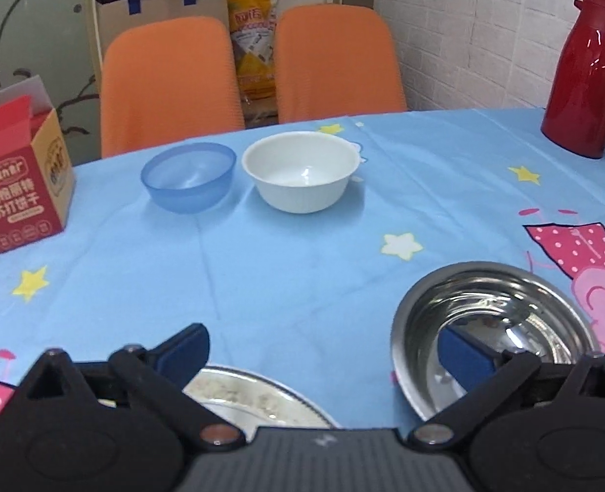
[request] Which one is closer up, the steel bowl located at column 493, row 319 or the blue plastic bowl located at column 188, row 176?
[reply] the steel bowl
[request] Which one is closer up, the patterned plate located at column 248, row 395 or the white bowl located at column 300, row 170?
[reply] the patterned plate
[request] Which one is closer up, point column 132, row 387 or point column 120, row 174?
[reply] point column 132, row 387
[request] Which one is closer up, point column 376, row 370 or the red thermos located at column 593, row 75?
[reply] point column 376, row 370
[request] Which one is closer up, point column 293, row 380 or point column 147, row 74?
[reply] point column 293, row 380
